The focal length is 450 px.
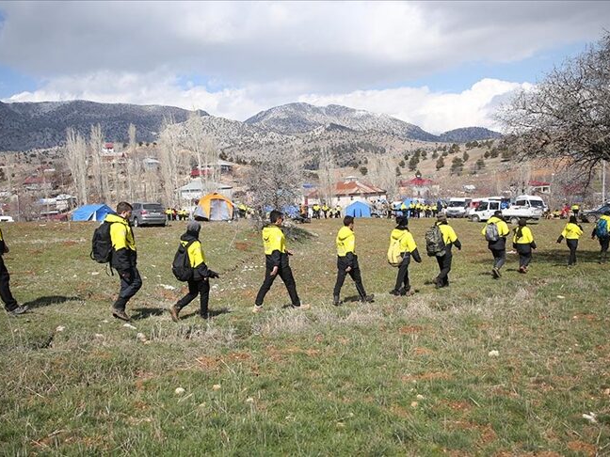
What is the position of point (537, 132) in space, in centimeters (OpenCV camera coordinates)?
(852, -355, 1677)

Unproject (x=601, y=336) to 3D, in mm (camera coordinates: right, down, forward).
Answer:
(4911, 1790, 7599)

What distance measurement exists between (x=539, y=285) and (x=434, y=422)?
9.41 m

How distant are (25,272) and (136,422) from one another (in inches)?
477

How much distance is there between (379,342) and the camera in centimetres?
729

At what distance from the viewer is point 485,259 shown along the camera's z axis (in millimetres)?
20624

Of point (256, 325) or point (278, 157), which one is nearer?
point (256, 325)

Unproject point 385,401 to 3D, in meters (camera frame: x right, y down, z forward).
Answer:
(0.90, 1.93, 5.05)

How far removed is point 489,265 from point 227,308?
1214 cm

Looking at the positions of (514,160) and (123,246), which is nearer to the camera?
(123,246)

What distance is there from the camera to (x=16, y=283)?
12094mm

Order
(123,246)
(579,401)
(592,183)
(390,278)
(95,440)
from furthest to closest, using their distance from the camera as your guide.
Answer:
(592,183) > (390,278) > (123,246) > (579,401) > (95,440)

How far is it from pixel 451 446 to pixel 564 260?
668 inches

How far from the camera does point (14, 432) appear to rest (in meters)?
4.19

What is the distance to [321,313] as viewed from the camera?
30.5ft

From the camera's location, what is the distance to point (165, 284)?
583 inches

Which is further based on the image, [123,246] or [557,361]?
[123,246]

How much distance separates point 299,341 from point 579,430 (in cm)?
404

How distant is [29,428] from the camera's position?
4270 mm

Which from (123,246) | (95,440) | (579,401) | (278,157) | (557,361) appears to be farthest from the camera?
(278,157)

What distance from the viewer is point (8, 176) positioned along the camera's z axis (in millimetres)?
74911

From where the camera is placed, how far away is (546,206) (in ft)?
171

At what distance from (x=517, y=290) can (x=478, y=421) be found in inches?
324
